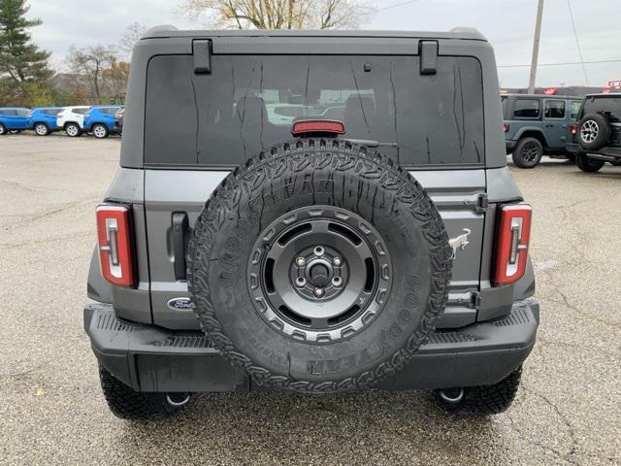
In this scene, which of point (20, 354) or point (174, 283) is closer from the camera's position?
point (174, 283)

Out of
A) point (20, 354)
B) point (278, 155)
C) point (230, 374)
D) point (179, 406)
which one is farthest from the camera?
point (20, 354)

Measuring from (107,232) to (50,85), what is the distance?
52052 mm

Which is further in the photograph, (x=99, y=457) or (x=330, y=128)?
(x=99, y=457)

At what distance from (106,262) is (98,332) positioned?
1.04 ft

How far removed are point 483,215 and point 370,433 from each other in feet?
4.28

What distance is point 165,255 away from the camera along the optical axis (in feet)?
6.96

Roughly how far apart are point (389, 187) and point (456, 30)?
960 millimetres

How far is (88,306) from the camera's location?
2.38 metres

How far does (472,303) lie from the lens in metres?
2.23

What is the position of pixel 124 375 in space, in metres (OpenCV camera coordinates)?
(-0.79, 0.60, 2.14)

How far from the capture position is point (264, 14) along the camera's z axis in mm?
35969

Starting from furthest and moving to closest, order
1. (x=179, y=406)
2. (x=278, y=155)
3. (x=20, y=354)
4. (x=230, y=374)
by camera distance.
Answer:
1. (x=20, y=354)
2. (x=179, y=406)
3. (x=230, y=374)
4. (x=278, y=155)

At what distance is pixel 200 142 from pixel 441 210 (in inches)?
41.7

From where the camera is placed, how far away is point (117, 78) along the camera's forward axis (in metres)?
49.7

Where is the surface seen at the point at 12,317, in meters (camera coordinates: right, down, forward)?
(-2.41, 0.69, 4.09)

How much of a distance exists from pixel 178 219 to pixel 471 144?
1.28 m

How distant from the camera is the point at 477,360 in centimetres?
216

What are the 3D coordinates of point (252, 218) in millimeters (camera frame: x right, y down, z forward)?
(-204, -50, 1787)

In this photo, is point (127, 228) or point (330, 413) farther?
point (330, 413)

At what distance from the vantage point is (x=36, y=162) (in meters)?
15.4

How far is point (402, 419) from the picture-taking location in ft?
9.10

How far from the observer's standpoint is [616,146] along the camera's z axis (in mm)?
11039
